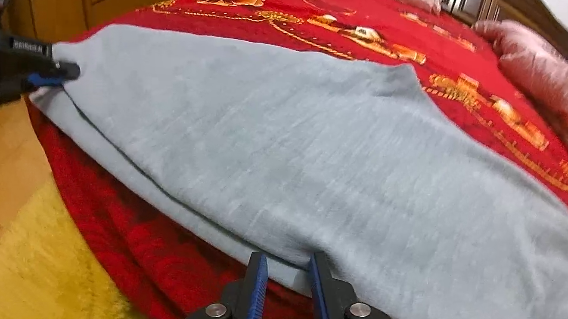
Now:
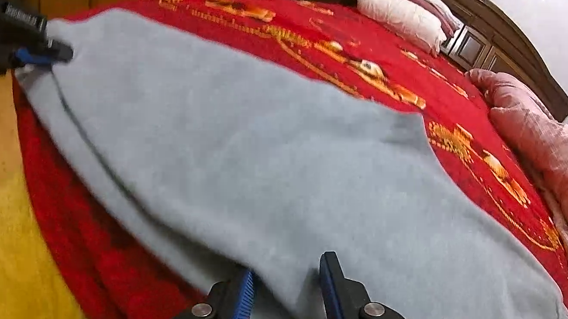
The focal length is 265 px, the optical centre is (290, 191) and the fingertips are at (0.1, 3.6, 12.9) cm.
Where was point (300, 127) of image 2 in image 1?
[293, 93]
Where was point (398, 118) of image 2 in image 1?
[389, 72]
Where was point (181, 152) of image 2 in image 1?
[186, 132]
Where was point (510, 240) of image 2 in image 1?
[523, 178]
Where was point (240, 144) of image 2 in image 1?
[239, 115]
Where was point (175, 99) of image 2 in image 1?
[176, 90]
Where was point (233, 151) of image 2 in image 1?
[234, 121]
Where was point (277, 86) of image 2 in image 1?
[270, 62]
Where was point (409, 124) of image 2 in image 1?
[401, 76]
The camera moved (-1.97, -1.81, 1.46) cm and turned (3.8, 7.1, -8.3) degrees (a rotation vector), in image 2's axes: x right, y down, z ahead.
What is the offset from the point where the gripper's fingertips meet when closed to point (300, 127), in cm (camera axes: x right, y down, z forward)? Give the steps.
Match in image 1: (293, 93)
Lens distortion: small
Without the rotation = (293, 93) rotated by (-3.8, -7.1, 8.3) degrees = (273, 111)
Parallax in x = 273 − 300 = -27 px
Pixels from centre = 273 − 290 = -17 px
Depth = (focal length × move right − pixels from centre × move ahead) / parallax = (265 × (-1.97) − (-17) × 1.46) / (-27) = (-522.05 − (-24.82)) / (-27) = -497.23 / (-27) = 18.4 cm
Right of the camera = (x − centre x) × depth / focal length = (300 − 290) × 18.4 / 265 = 0.7 cm
Down from the camera = (y − centre y) × depth / focal length = (127 − 191) × 18.4 / 265 = -4.4 cm
From the fingertips = (right, down, depth) − fingertips = (0.7, -4.4, 18.4) − (0.1, 3.6, 12.9) = (0.6, -8.0, 5.5) cm
Between the fingers? no
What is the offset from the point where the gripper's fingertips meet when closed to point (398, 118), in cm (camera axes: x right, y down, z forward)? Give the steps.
Match in image 1: (389, 72)
Lens distortion: too large to triangulate
Estimated depth ≈ 22.3 cm
Right of the camera ≈ 10.0 cm
Down from the camera ≈ -6.7 cm
From the fingertips = (right, down, depth) − fingertips = (10.0, -6.7, 22.3) − (0.1, 3.6, 12.9) = (9.9, -10.3, 9.4) cm
Between the fingers? no
